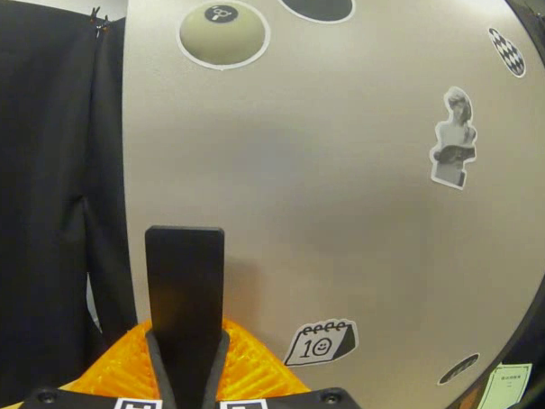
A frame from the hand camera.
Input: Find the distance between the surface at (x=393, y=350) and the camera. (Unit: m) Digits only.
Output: 0.150
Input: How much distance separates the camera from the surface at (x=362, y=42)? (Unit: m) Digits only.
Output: 0.124
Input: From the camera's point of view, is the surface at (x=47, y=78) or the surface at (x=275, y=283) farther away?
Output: surface at (x=47, y=78)
